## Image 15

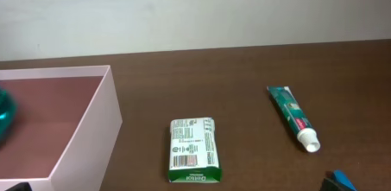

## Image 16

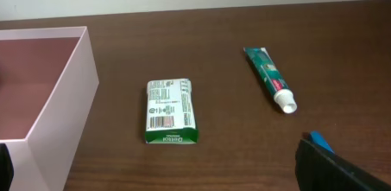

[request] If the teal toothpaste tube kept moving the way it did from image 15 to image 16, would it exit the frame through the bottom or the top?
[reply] the top
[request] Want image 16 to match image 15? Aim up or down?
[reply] up
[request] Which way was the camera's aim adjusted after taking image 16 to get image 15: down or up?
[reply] up
